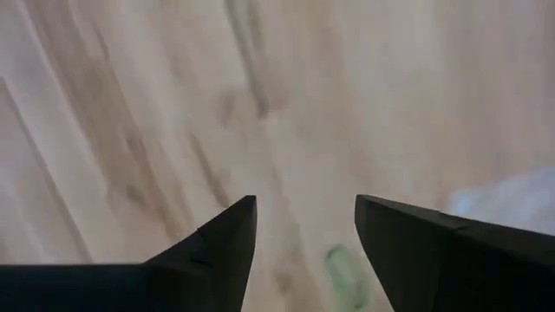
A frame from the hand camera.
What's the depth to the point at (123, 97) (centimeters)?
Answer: roughly 26.4 centimeters
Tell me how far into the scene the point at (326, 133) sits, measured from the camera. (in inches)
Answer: roughly 10.7 inches
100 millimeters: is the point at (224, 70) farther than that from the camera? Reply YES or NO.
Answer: YES
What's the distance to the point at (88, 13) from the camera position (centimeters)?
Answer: roughly 24.9 centimeters
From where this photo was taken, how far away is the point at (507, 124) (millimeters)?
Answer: roughly 268 millimeters
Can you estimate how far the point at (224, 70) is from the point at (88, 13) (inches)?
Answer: roughly 5.1 inches
